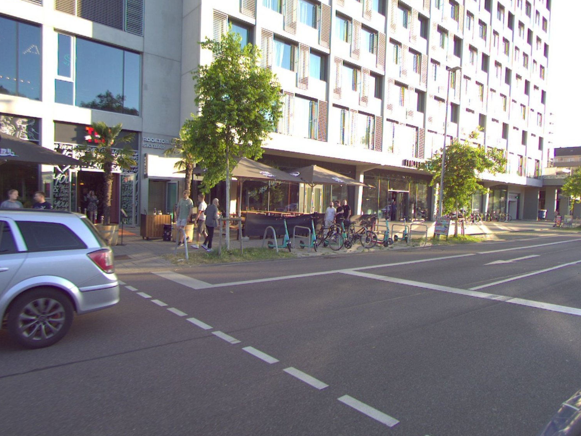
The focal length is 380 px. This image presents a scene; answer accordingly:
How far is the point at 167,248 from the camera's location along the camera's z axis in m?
12.3

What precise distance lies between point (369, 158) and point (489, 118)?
1968 centimetres

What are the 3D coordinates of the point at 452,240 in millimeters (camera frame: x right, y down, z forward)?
(7991, 1070, 19675)

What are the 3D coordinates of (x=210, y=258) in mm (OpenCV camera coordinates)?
(-2323, 1137, 10981)

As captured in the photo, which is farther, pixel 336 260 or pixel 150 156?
pixel 150 156

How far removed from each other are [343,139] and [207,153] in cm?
1555

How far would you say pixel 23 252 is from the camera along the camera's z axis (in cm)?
396

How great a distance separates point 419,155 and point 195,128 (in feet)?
76.0

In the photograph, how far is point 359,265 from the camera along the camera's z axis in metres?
10.7

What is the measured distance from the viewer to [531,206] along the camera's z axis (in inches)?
2068

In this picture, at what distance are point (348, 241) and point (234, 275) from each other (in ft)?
29.1

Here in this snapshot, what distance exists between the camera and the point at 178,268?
31.8 ft

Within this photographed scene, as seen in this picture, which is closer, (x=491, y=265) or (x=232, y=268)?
(x=232, y=268)

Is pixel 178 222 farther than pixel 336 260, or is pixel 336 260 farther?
pixel 178 222

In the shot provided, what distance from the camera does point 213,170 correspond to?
11909 millimetres

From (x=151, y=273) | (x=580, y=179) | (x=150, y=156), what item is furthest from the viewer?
(x=580, y=179)

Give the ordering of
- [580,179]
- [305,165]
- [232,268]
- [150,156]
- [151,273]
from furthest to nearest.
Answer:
[580,179], [305,165], [150,156], [232,268], [151,273]

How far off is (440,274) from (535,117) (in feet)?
160

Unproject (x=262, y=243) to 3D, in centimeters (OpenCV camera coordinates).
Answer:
(-108, 96, 1482)

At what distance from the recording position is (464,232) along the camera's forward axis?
23267 mm

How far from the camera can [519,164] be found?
45130mm

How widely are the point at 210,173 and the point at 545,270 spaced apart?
9.81m

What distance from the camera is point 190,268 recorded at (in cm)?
959
